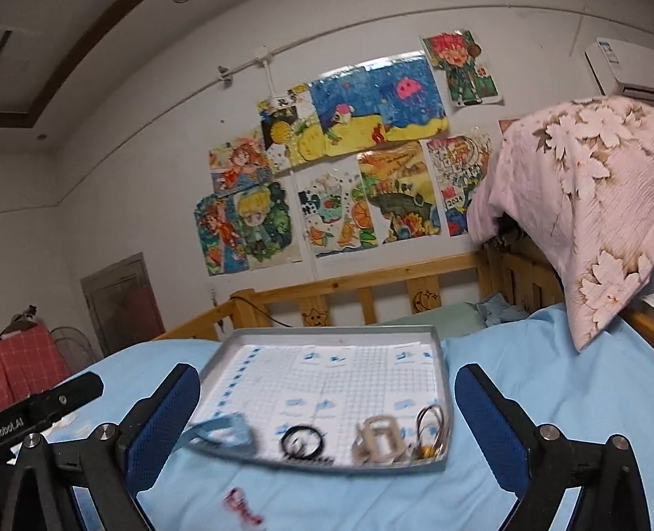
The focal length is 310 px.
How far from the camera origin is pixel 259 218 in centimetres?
129.5

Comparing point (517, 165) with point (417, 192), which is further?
point (417, 192)

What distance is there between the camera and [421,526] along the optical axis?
169mm

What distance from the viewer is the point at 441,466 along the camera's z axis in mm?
235

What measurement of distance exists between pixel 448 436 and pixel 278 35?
1.561 m

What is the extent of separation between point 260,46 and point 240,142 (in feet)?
1.660

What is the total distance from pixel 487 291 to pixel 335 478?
969mm

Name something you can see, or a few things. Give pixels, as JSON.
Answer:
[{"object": "wire hoop", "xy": [431, 424]}]

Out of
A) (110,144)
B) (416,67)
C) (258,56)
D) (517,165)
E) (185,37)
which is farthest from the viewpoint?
(110,144)

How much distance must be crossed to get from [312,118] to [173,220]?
87.0 cm

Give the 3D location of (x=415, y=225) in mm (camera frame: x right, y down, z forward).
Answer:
(338, -152, 1122)

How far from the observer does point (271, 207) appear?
50.04 inches

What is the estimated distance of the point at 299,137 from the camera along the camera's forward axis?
118.2 cm

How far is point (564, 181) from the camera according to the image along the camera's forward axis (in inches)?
13.51

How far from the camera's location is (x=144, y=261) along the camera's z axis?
61.18 inches

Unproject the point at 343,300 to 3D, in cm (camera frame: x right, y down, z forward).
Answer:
(6.8, 13.9, 122.0)

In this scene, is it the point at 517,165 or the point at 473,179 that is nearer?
the point at 517,165

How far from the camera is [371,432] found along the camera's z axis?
28.5cm
